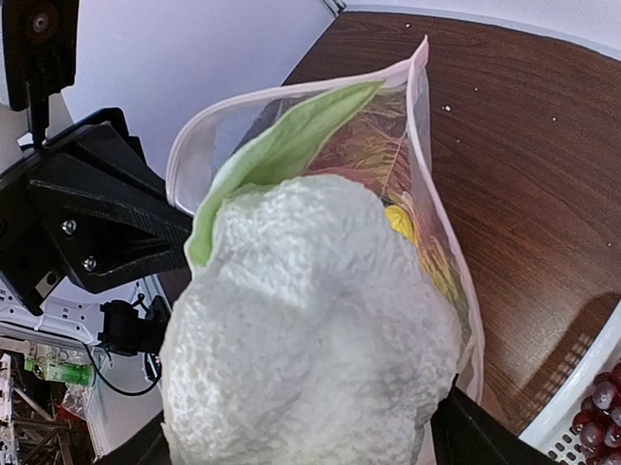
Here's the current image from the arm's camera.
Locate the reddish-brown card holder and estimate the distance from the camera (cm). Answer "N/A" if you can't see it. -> N/A
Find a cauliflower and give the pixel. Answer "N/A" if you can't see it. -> <310, 340>
